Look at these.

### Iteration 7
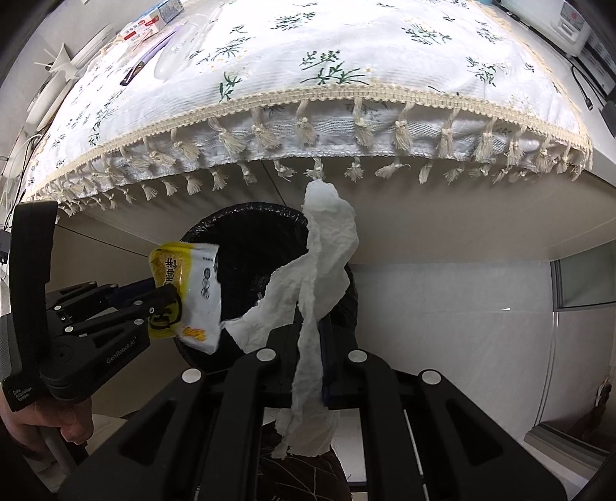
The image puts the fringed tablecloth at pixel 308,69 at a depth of 104 mm.
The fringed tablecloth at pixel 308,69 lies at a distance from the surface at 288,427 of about 177 mm.
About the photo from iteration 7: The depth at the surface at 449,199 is 275 mm.

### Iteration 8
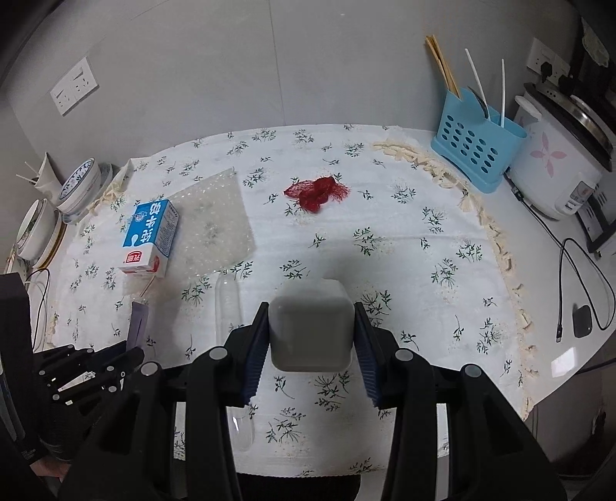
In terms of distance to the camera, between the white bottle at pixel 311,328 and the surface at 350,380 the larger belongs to the surface at 350,380.
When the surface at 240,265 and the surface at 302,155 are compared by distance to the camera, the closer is the surface at 240,265.
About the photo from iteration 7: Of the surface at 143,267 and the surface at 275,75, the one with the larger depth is the surface at 143,267.
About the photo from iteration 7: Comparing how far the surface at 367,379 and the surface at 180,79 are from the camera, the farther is the surface at 180,79.
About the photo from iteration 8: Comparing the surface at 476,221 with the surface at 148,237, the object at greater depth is the surface at 476,221.
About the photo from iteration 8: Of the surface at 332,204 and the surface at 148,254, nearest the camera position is the surface at 148,254.
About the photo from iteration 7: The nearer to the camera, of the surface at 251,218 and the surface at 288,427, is the surface at 288,427.
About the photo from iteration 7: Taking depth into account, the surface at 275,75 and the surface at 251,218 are 248 mm apart.
